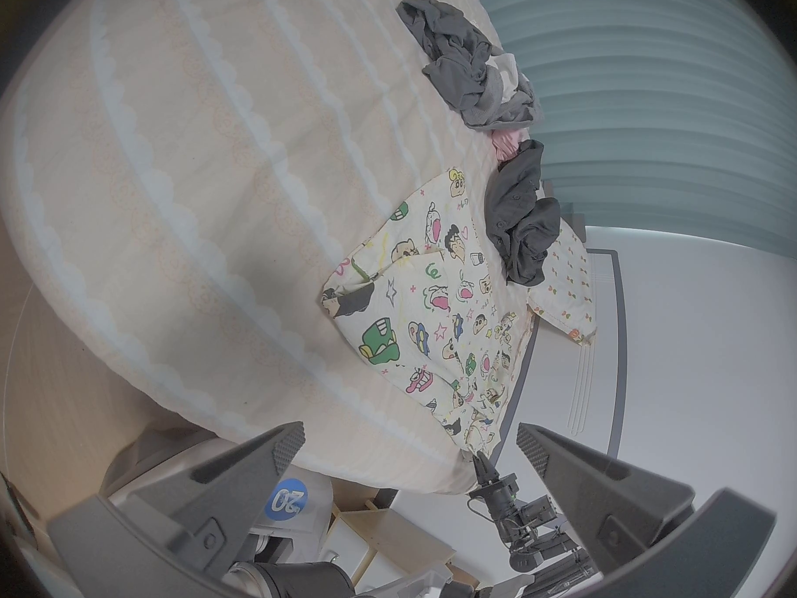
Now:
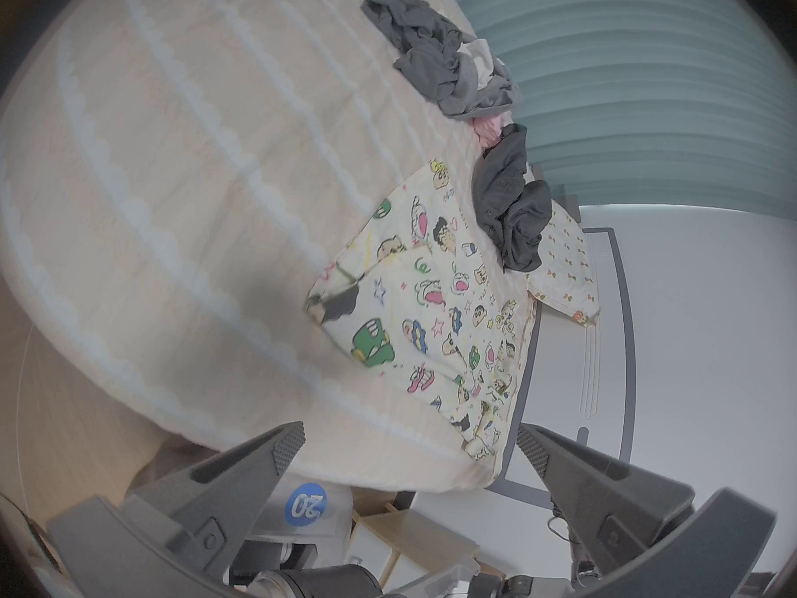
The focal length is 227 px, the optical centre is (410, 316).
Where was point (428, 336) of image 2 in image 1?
[431, 339]
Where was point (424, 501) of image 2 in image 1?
[404, 501]
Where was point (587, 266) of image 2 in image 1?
[587, 286]
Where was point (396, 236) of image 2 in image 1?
[409, 239]
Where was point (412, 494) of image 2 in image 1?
[394, 492]
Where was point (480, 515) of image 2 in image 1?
[459, 521]
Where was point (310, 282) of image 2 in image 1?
[325, 276]
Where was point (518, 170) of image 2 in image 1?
[531, 186]
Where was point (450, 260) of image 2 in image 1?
[459, 267]
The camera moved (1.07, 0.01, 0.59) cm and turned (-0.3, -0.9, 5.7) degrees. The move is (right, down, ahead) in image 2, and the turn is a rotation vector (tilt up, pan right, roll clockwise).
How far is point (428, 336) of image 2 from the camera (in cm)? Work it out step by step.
Same point in image 1: (431, 339)
Lens distortion: small
Corrected for the turn = (431, 339) rotated by (0.3, 0.9, -5.7) degrees = (437, 335)
Disparity in x = 437 − 428 = 9 px, too small to triangulate
Depth ≈ 30.3 cm
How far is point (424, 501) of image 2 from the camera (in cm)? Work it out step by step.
Same point in image 1: (404, 501)
Lens distortion: too large to triangulate
Depth ≈ 84.3 cm
